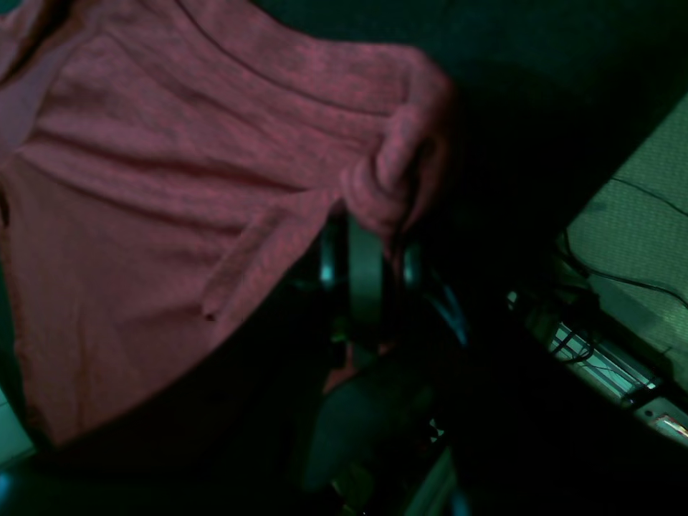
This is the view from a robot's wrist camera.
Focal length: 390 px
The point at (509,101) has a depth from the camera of 0.100 meters.
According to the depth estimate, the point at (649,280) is 0.700 meters from the camera.
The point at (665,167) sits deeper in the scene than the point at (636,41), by 0.562 meters.
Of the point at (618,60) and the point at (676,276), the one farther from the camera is the point at (676,276).
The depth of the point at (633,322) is 0.735 meters.
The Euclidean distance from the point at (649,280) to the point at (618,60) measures 0.815 meters.
